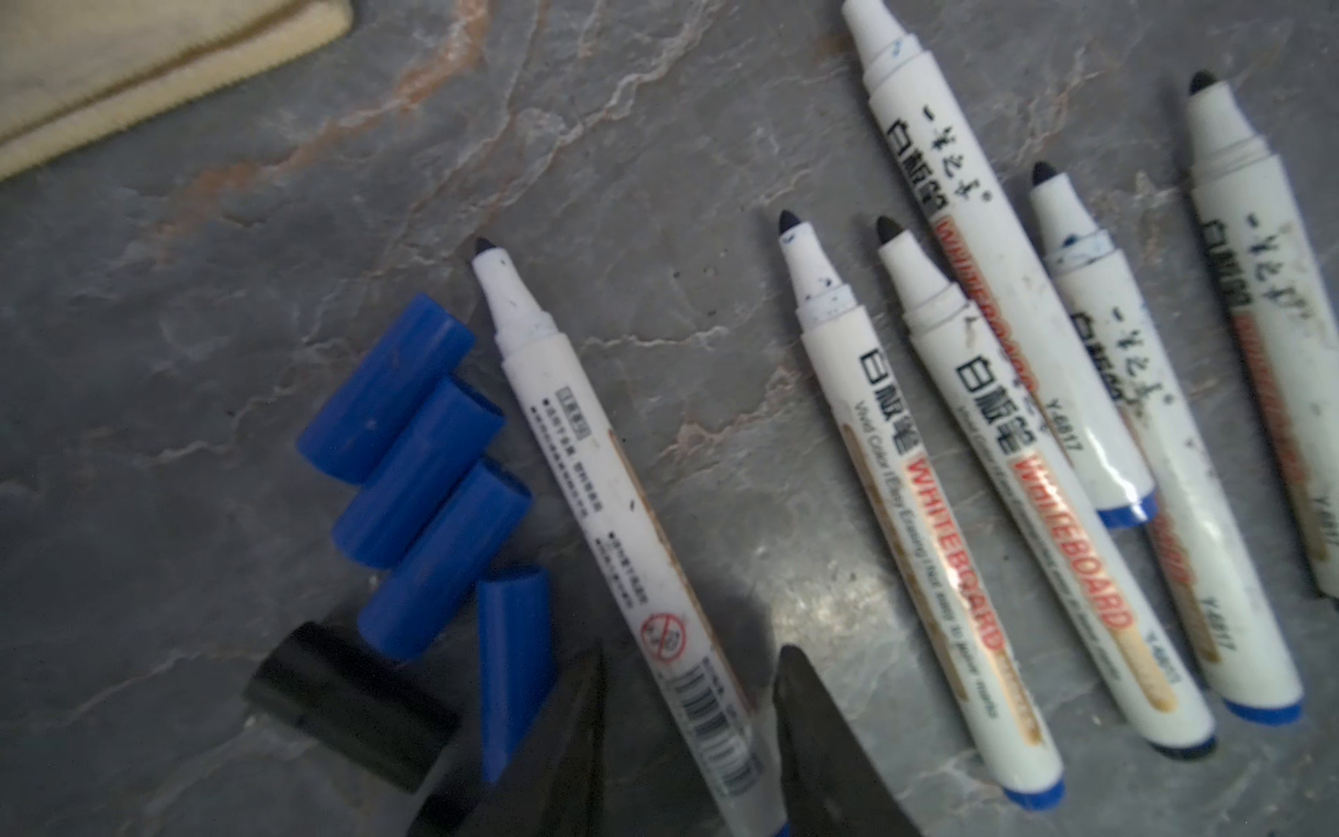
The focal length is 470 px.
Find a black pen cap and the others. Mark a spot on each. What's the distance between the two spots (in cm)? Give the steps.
Black pen cap: pixel (349, 702), depth ≈ 8.5 cm
Others: pixel (1014, 471), depth ≈ 9.9 cm
Gap in the image plane ≈ 13.5 cm
Depth gap = 9.9 - 8.5 = 1.4 cm
Straight-line distance = √(gap in the image plane² + depth gap²) = √(13.5² + 1.4²) = 13.6 cm
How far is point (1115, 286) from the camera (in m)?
0.10
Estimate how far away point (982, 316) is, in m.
0.10
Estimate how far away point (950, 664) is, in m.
0.10
